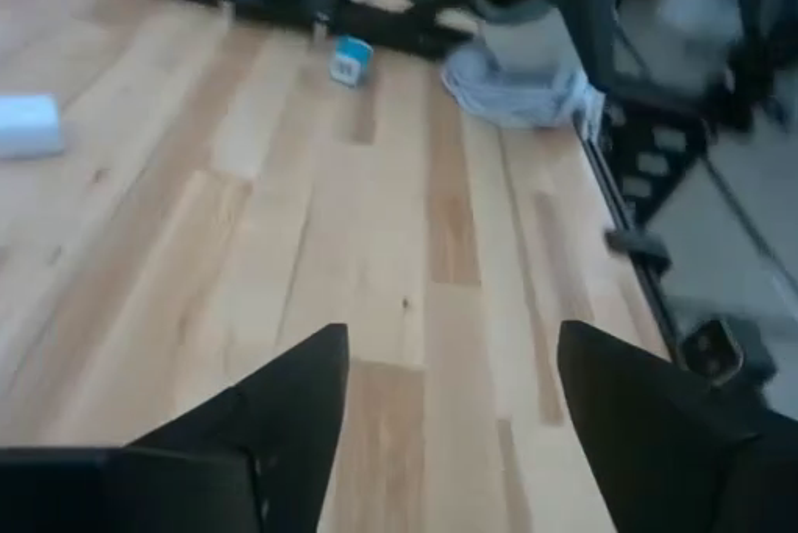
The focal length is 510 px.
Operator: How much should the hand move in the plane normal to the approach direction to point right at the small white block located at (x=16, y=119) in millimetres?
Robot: 278 to the left, 28 up
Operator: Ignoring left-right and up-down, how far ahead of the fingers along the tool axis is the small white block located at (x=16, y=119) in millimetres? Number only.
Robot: 250
